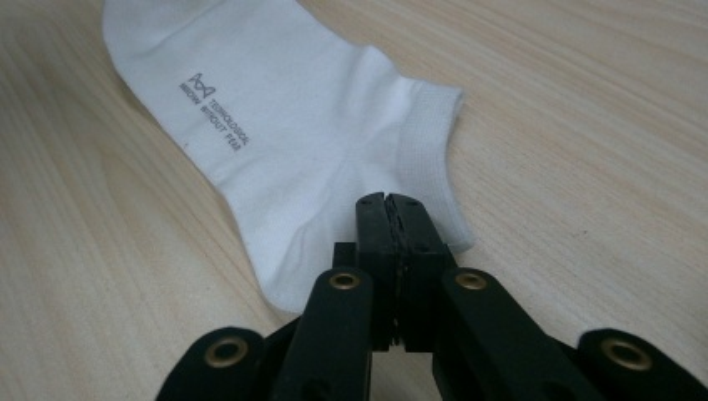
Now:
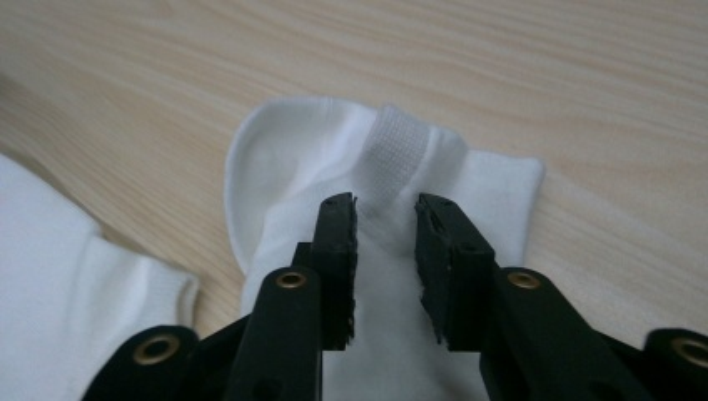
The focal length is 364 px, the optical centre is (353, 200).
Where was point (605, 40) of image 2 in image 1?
out of view
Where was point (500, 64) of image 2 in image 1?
out of view
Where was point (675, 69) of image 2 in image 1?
out of view
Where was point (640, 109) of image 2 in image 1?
out of view
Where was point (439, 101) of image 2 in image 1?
[686, 63]
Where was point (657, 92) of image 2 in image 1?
out of view
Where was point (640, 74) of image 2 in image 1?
out of view
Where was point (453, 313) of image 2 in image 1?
on the gripper
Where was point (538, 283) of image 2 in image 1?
on the gripper
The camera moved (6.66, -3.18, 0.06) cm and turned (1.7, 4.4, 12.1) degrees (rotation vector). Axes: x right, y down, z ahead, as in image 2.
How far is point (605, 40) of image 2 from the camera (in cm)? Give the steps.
Match in image 1: out of view, so can't triangulate
Estimated depth: about 15.1 cm
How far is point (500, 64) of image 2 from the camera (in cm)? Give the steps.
Match in image 1: out of view, so can't triangulate
Estimated depth: about 15.1 cm
